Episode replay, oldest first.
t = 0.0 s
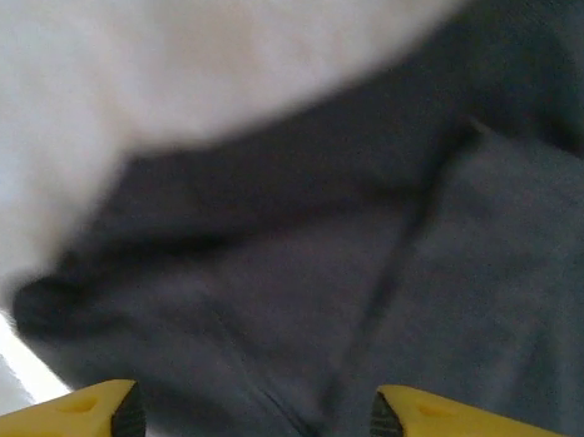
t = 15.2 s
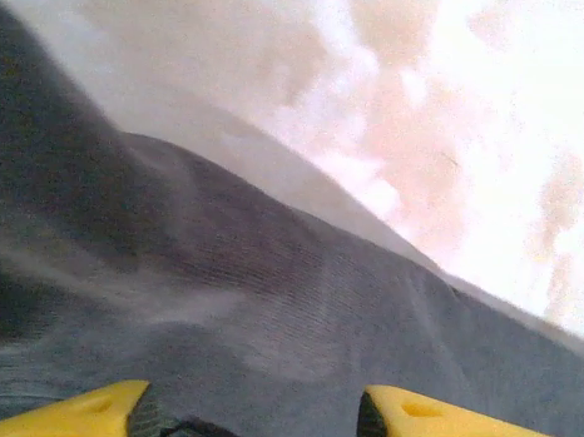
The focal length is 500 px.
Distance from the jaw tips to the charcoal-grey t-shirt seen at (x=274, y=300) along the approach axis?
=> 0.047 meters
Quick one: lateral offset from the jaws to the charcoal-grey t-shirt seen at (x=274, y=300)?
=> Right: 0.005 meters
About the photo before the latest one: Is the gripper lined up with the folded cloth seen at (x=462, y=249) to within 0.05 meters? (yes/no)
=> No
